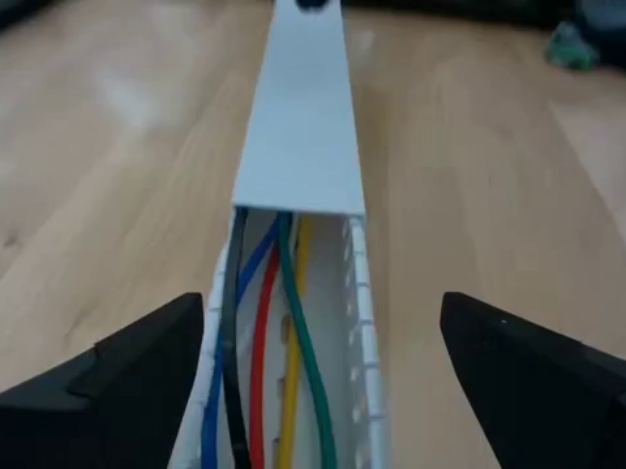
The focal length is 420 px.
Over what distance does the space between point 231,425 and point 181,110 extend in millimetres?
219

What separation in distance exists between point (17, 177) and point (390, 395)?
0.721 feet

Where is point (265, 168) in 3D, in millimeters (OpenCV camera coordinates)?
(-19, -26, 165)

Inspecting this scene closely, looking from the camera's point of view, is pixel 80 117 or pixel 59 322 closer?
pixel 59 322

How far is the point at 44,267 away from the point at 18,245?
0.021 metres

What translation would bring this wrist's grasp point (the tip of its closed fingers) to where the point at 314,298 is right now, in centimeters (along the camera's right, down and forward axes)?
(-0.3, 0.8, 7.4)

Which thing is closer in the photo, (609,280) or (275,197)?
(275,197)

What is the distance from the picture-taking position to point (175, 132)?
26.5 cm

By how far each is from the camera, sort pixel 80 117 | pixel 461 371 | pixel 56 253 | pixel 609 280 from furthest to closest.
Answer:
pixel 80 117, pixel 609 280, pixel 56 253, pixel 461 371

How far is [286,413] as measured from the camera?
14.7 cm

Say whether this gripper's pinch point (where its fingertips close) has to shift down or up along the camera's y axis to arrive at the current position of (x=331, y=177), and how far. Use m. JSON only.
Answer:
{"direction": "up", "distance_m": 0.042}

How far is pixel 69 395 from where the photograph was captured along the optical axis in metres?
0.055

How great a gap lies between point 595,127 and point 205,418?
336 millimetres

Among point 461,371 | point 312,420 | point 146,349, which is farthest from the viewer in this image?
point 312,420

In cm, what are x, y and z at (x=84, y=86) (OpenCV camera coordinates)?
(-16.5, -10.7, 29.4)

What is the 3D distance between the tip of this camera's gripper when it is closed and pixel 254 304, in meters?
0.074

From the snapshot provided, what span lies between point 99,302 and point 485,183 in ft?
0.719

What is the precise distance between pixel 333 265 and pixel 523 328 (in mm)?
118

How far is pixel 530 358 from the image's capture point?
0.252ft

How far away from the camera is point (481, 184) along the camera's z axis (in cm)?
25.7

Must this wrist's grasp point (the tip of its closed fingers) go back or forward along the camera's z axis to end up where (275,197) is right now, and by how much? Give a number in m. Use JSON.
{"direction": "forward", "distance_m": 0.045}

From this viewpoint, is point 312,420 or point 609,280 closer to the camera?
point 312,420

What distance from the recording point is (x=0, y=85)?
0.287 m

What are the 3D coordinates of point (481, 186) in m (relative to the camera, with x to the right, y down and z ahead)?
(0.100, -0.028, 0.256)

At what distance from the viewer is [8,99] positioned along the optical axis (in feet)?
0.899

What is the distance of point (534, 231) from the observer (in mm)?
231

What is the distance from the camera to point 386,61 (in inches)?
14.60
